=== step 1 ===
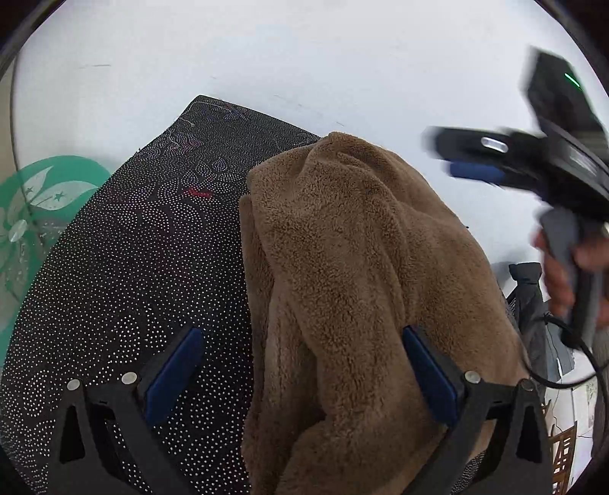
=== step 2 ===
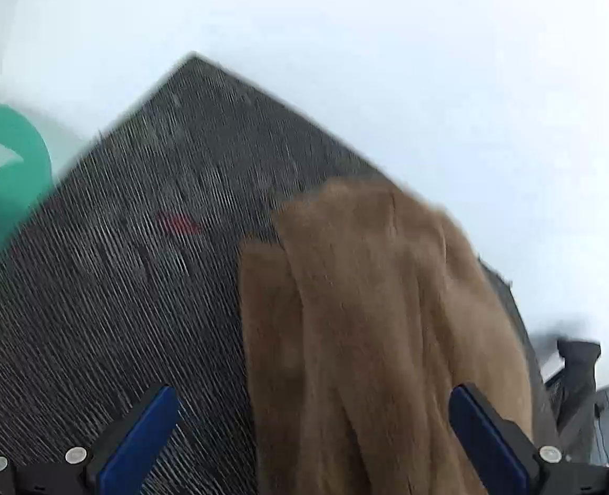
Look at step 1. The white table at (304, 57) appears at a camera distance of 0.278 metres.
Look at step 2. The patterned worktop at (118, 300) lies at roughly 0.149 metres from the camera.
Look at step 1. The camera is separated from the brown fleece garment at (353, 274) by 0.094 metres.
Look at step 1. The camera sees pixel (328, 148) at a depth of 0.139 metres.
